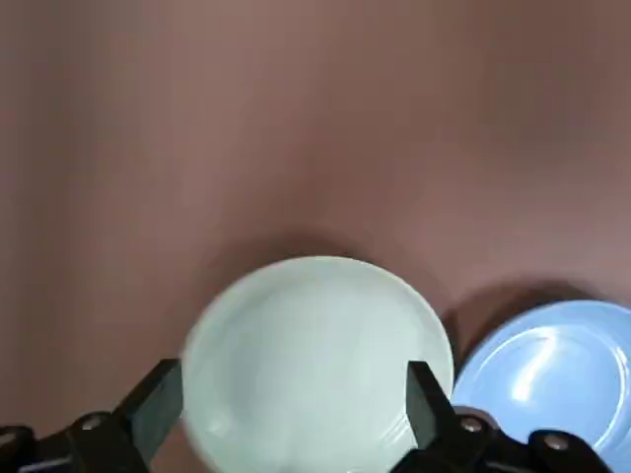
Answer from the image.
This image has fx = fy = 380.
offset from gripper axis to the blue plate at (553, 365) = right 21 cm, then down 7 cm
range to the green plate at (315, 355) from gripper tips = 15 cm
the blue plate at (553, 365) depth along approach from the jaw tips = 16 cm
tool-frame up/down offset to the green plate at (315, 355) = down 6 cm
